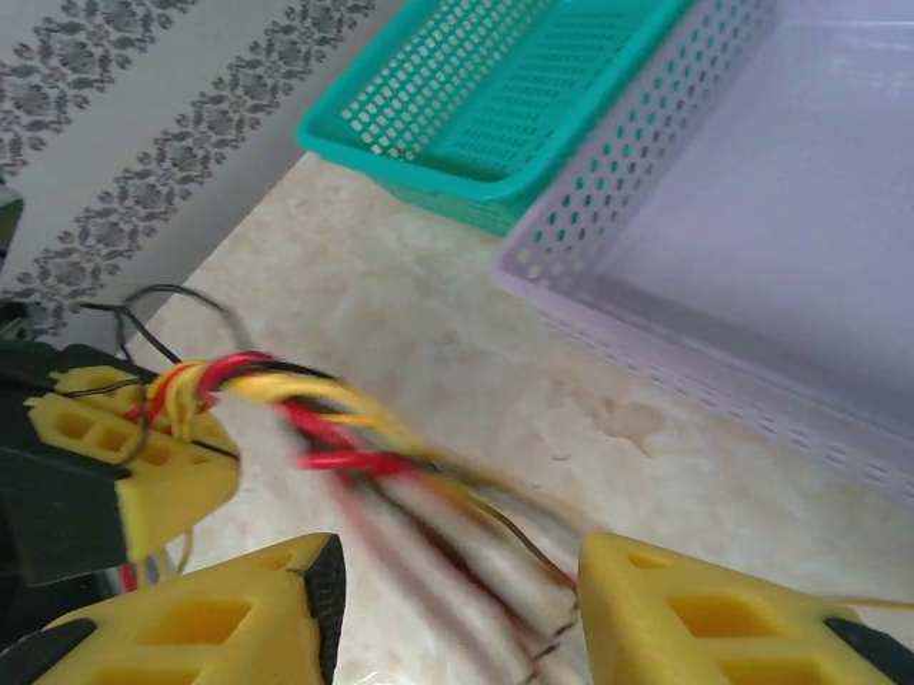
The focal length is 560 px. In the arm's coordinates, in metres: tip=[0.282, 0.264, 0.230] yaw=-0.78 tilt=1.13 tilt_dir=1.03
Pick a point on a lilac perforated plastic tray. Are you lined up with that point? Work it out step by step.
Lilac perforated plastic tray: pixel (721, 249)
Going straight down, the gripper lands at: (670, 677)
Error right in the picture ~ 0.083 m
Error up in the picture ~ 0.228 m
Picture right, in the arm's axes = (cos(yaw), sin(yaw)) = (cos(-0.78), sin(-0.78)) = (0.711, -0.703)
Picture up, in the arm's axes = (-sin(yaw), cos(yaw)) = (0.703, 0.711)
Move = error right * picture right + error up * picture up = 0.083 * (0.711, -0.703) + 0.228 * (0.703, 0.711) = (0.219, 0.104) m
Target = tip + move = (0.282, 0.264) + (0.219, 0.104) = (0.501, 0.368) m
Length of the move = sqrt(0.219**2 + 0.104**2) = 0.242 m
Lined up (within 0.02 m)? 0.242 >= 0.02, so no
